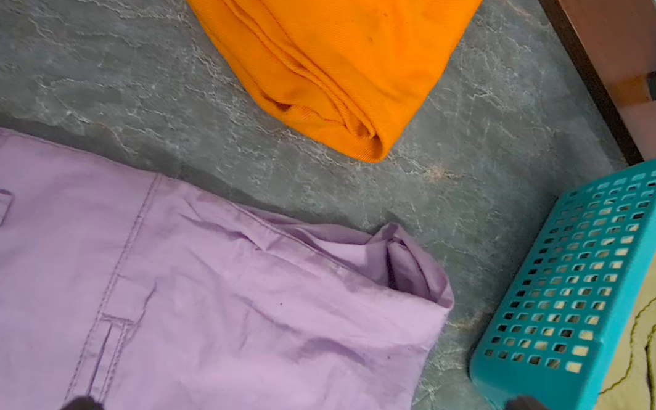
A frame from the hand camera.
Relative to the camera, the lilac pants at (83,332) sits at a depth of 18.3 cm.
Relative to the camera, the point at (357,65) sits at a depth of 26.0 cm.
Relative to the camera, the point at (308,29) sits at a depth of 24.2 cm.
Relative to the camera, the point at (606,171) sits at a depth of 45.7 cm.
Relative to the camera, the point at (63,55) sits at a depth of 19.5 cm.
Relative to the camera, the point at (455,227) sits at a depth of 33.6 cm.
